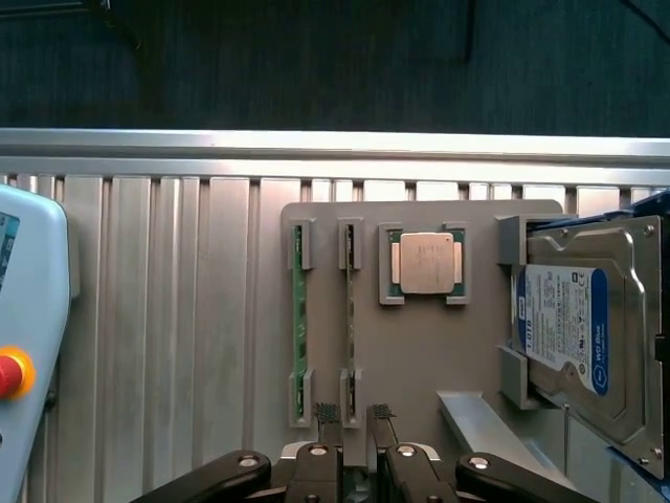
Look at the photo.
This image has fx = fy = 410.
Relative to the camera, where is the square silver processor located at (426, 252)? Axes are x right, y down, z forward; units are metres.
(0.065, -0.003, 0.292)
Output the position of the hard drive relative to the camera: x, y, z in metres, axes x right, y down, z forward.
(0.123, 0.019, 0.199)
